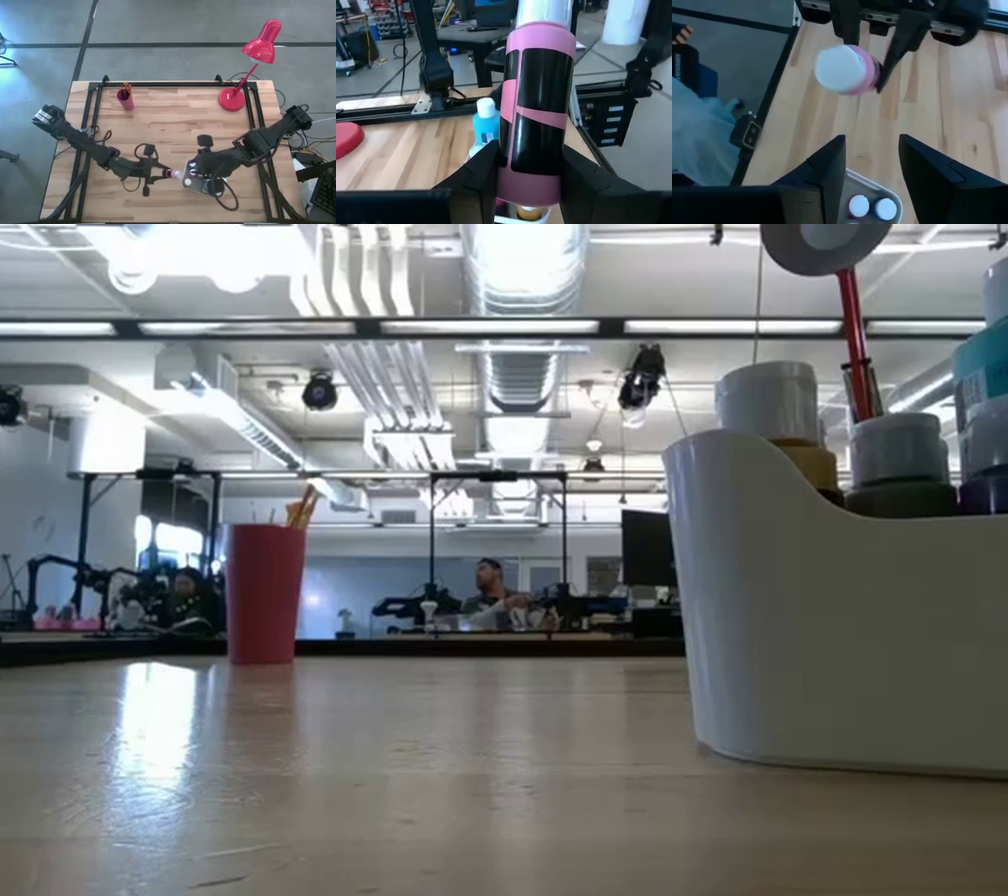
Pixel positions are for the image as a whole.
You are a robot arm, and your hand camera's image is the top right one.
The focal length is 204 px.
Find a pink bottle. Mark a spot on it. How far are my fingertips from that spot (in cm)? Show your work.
Where the fingertips would meet: at (877, 144), depth ~ 10.9 cm
Pink bottle: at (845, 68), depth ~ 11.5 cm
Ahead = object depth - fingertip depth = 11.5 - 10.9 = 0.6 cm
Right of the fingertips ~ -1.7 cm
Down from the fingertips ~ -4.2 cm
Distance = sqrt(ahead**2 + right**2 + down**2) = sqrt(0.6**2 + (-1.7)**2 + (-4.2)**2) = 4.6 cm
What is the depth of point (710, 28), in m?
1.57
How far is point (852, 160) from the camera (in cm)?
39.9
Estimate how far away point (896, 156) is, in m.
0.41
